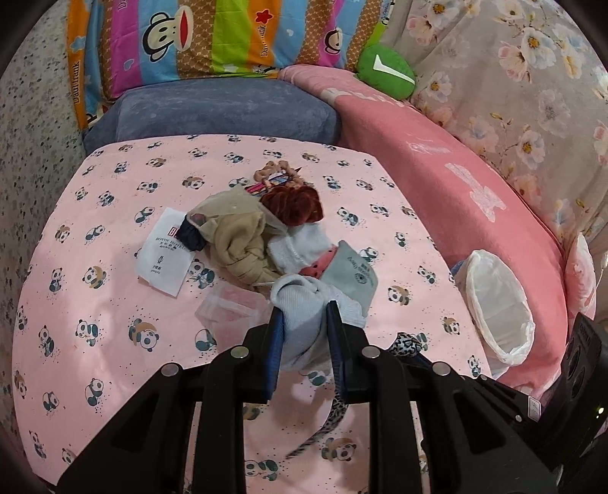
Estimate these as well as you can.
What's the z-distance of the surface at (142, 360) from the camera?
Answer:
approx. 6.4 inches
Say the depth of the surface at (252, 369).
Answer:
approx. 2.9 inches
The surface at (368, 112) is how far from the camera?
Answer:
approx. 25.6 inches
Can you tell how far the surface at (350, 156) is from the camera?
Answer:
approx. 19.3 inches
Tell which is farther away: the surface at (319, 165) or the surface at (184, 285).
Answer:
the surface at (319, 165)
